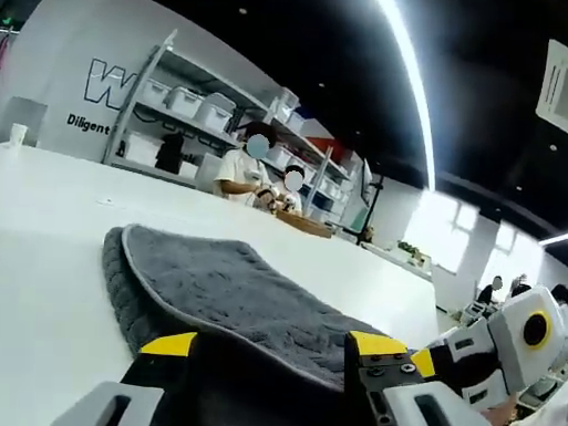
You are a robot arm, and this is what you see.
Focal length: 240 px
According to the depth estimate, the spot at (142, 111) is 2.04 metres from the camera.
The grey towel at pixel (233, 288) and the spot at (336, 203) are 4.75 metres apart.
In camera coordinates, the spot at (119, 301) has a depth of 0.14 metres.
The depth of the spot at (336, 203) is 4.84 metres.
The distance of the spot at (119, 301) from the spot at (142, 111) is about 2.64 metres.
